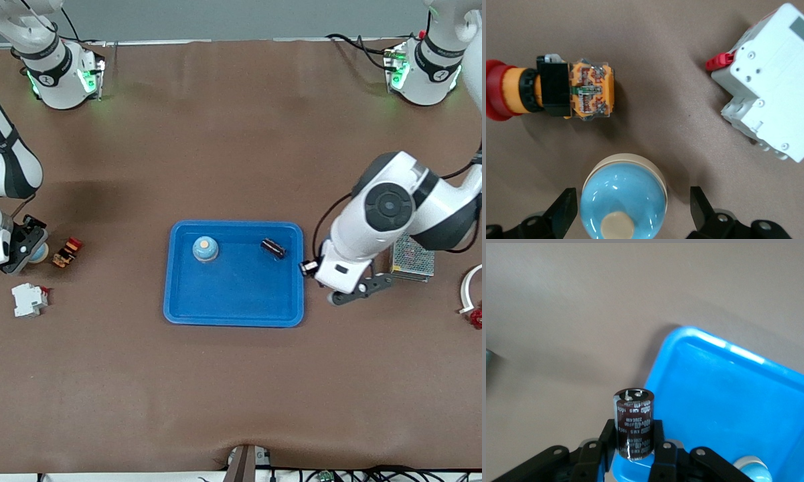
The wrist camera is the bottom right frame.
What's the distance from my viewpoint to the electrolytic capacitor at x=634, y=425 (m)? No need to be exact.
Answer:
Approx. 0.14 m.
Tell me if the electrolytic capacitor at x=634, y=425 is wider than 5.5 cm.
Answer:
No.
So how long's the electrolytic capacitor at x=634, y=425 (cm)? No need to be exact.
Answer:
Approx. 5 cm.
